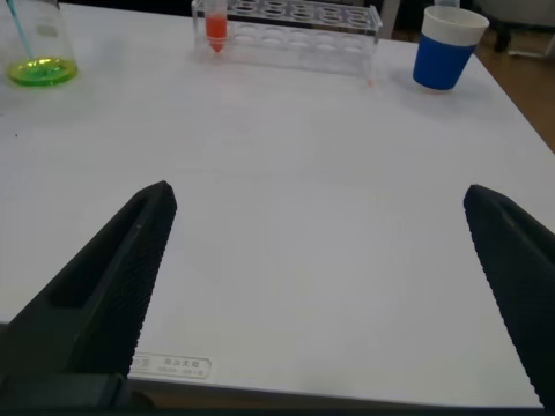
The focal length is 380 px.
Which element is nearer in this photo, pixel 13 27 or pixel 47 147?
pixel 47 147

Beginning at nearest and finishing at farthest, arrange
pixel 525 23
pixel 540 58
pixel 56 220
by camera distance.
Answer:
pixel 56 220
pixel 540 58
pixel 525 23

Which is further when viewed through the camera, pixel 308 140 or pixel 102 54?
pixel 102 54

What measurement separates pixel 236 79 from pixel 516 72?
2.605 m

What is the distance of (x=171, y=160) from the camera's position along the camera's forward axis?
13.94 inches

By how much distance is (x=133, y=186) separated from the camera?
1.065 feet

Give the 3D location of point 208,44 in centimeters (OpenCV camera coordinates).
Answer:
(-9.3, -22.3, 51.7)

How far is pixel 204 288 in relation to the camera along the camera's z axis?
0.841ft

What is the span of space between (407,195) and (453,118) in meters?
0.177

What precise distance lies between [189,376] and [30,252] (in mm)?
150

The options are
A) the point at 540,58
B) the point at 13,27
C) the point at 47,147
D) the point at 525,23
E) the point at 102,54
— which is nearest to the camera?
the point at 47,147

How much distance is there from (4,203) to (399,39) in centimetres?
289.0

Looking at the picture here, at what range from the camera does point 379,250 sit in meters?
0.291

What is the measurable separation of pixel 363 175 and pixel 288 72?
224 millimetres

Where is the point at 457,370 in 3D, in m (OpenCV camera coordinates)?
(0.111, 0.100, 0.225)

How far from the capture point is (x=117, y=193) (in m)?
0.317

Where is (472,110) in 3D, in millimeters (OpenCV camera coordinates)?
(249, -125, 470)

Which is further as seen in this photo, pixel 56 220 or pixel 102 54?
pixel 102 54

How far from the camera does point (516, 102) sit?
6.819ft

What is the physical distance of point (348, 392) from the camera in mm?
212

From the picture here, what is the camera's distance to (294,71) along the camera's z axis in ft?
1.680

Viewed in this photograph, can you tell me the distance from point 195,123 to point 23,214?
181 millimetres

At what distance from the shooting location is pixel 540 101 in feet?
6.926
